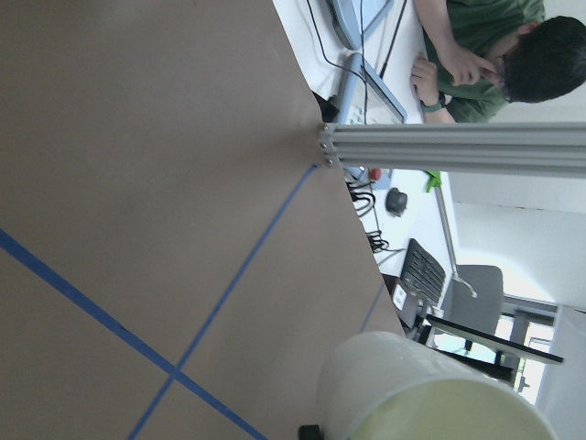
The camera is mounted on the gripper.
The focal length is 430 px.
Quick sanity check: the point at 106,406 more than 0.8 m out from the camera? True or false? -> False.
